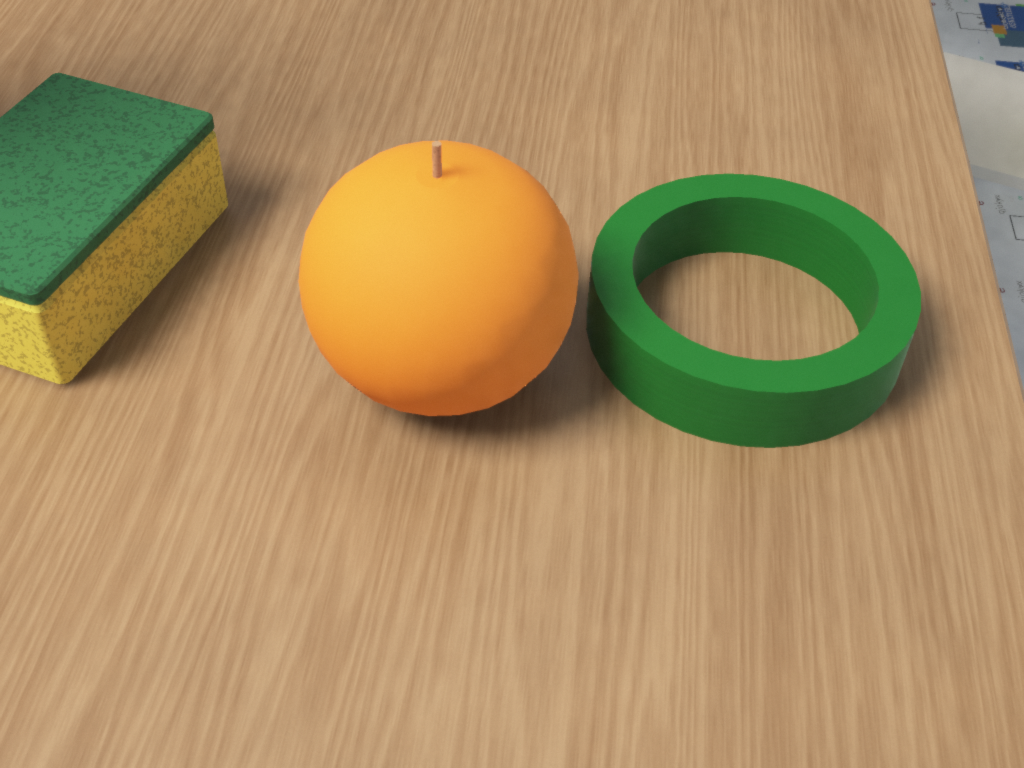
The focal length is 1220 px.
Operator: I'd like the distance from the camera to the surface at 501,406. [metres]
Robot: 0.369 meters
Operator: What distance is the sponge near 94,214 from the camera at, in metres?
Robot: 0.365 meters
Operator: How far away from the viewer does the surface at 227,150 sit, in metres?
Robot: 0.454 meters
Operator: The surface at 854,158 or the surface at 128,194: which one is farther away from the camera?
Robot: The surface at 854,158
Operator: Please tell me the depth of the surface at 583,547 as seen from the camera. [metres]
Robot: 0.334 meters
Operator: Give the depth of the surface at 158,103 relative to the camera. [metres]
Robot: 0.405 meters
